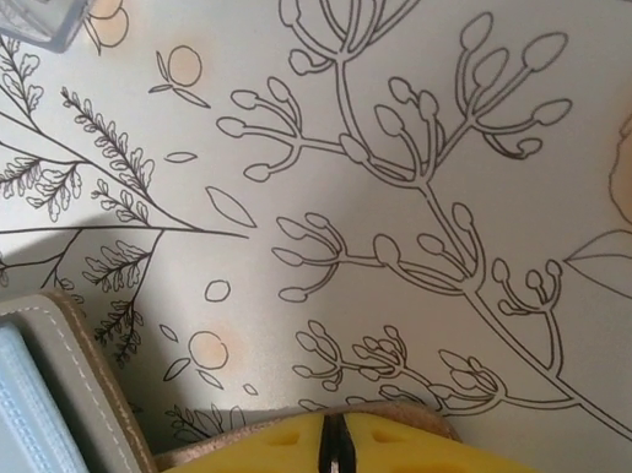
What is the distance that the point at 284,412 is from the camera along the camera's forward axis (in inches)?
3.79

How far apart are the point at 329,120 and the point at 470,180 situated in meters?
0.025

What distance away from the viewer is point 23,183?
0.104 meters

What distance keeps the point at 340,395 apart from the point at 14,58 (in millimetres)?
92

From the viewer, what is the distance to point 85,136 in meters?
0.096

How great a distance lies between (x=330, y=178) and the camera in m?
0.081

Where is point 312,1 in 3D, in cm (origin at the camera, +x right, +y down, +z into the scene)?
(-0.1, -3.7, 7.5)

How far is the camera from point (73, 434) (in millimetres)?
96

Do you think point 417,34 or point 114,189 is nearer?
point 417,34

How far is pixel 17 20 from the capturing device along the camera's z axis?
0.094 metres

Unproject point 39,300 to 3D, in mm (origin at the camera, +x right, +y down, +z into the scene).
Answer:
(-54, 13, 94)

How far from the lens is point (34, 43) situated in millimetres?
94

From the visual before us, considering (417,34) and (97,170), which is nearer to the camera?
(417,34)

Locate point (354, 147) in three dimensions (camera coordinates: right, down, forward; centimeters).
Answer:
(0.6, -1.4, 7.9)

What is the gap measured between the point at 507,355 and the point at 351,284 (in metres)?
0.029

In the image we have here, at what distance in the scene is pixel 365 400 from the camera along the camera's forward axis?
9.0cm

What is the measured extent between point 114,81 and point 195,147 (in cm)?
2.0

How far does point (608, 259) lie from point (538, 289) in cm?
1.1

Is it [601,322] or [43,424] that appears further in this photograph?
[43,424]

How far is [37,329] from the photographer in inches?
3.68

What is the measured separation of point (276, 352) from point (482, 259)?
0.043 meters
